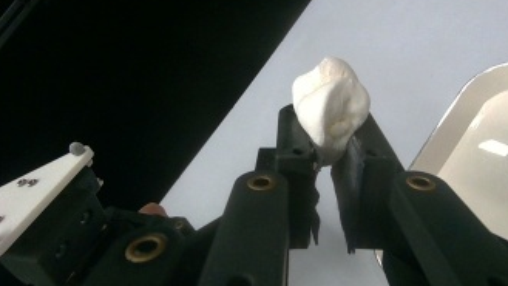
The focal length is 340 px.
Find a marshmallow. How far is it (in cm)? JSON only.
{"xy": [331, 95], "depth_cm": 9.2}
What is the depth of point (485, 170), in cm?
19.8
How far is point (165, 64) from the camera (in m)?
0.783
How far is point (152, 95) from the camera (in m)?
0.795
